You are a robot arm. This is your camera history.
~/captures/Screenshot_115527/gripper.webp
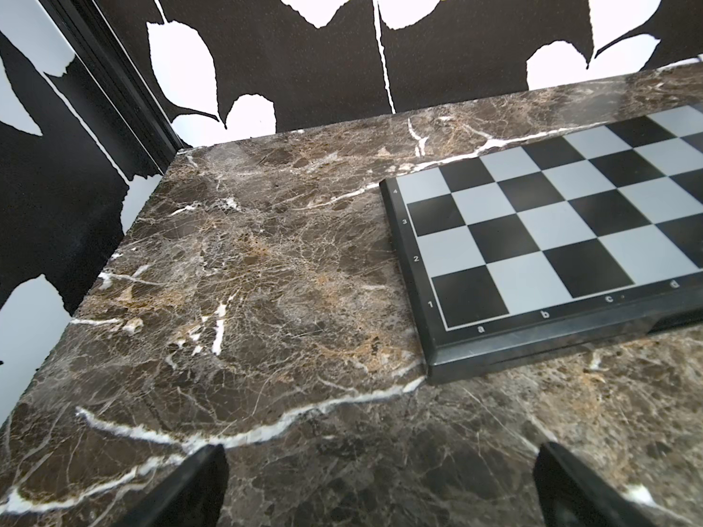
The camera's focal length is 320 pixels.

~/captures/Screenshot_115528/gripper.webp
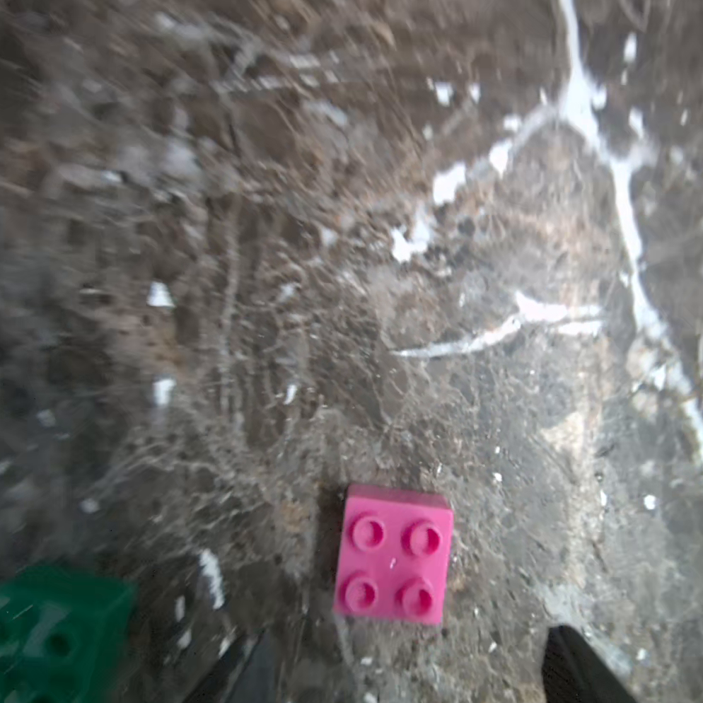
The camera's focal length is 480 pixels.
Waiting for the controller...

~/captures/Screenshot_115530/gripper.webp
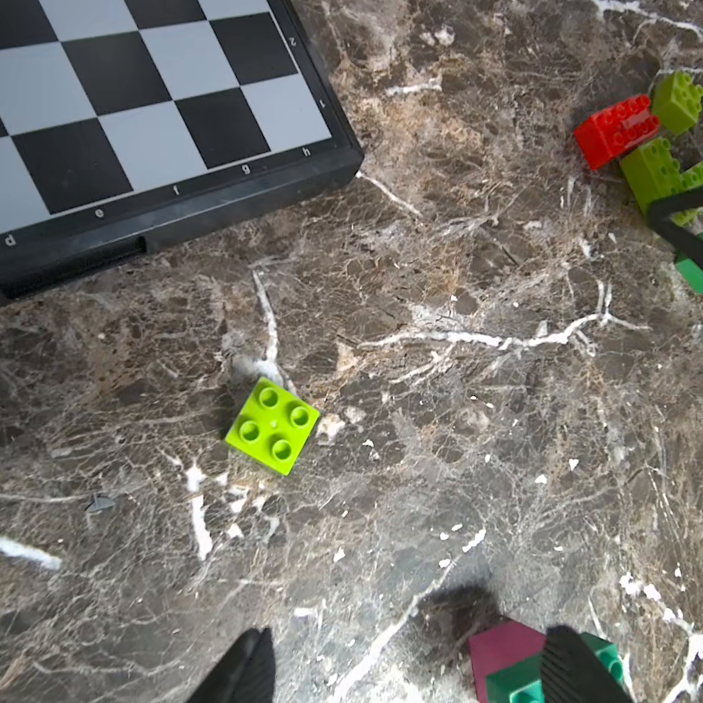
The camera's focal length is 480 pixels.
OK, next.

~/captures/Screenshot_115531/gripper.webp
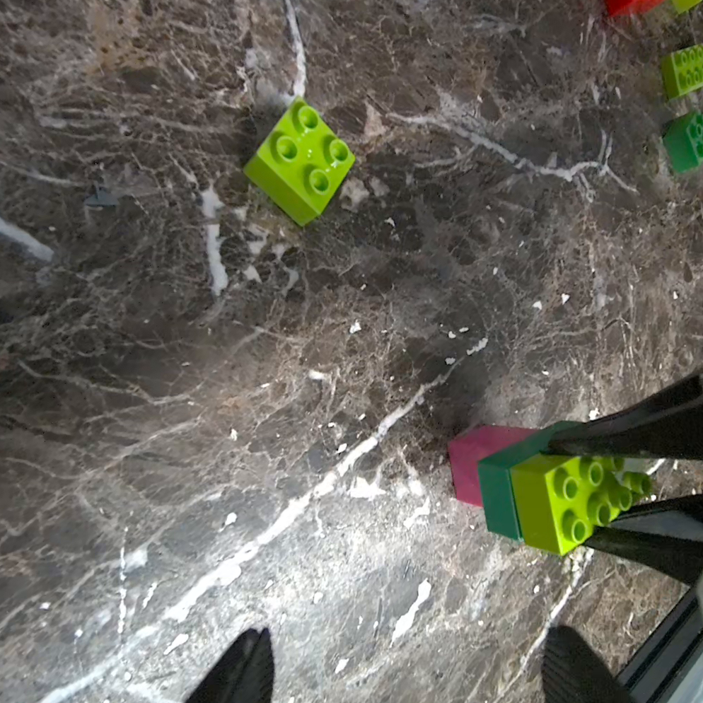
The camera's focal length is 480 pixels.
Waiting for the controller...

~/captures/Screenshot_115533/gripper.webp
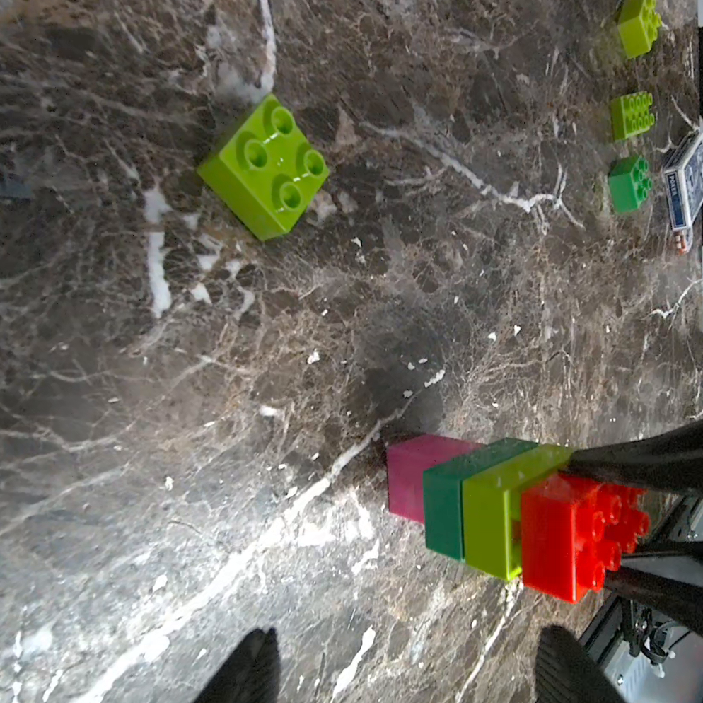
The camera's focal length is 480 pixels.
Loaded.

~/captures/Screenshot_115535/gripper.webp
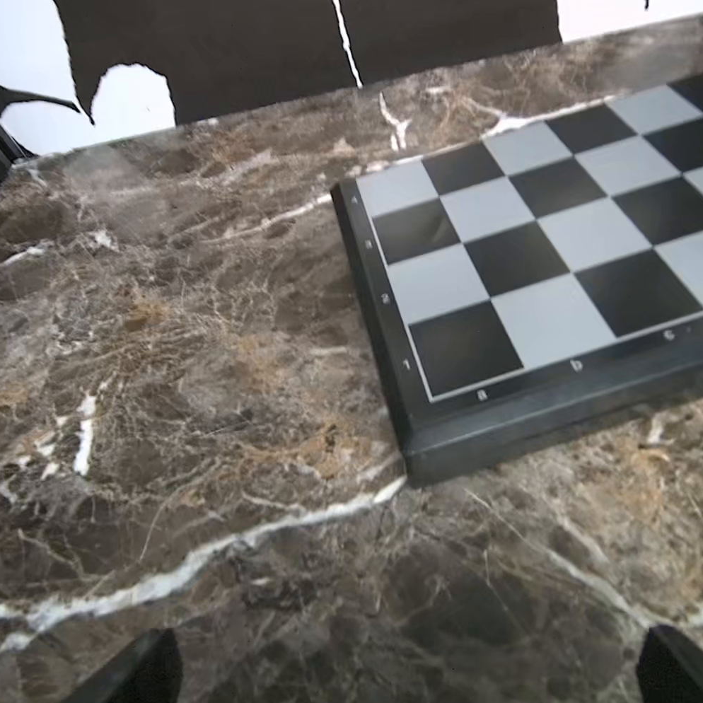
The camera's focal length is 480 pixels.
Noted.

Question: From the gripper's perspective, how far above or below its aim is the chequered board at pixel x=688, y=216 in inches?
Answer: up: 2.3

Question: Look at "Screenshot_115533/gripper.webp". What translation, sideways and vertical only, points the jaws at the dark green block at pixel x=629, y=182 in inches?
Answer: right: 7.6, then up: 1.7

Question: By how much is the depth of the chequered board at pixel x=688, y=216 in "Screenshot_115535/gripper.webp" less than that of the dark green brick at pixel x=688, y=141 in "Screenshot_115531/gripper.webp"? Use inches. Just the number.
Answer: 7.9

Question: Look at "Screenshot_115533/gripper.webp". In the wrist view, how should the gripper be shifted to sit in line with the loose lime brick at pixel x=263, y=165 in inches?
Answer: left: 1.8, then up: 3.0

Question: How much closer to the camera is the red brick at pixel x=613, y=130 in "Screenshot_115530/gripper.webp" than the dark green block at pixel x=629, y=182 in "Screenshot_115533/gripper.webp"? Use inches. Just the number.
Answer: 2.1

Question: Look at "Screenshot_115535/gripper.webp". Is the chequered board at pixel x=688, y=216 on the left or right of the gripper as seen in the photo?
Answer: right

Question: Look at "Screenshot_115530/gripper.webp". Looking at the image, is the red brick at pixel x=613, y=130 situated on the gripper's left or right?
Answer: right

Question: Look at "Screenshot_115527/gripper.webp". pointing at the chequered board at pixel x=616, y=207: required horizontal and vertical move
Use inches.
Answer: right: 5.6, then up: 1.4

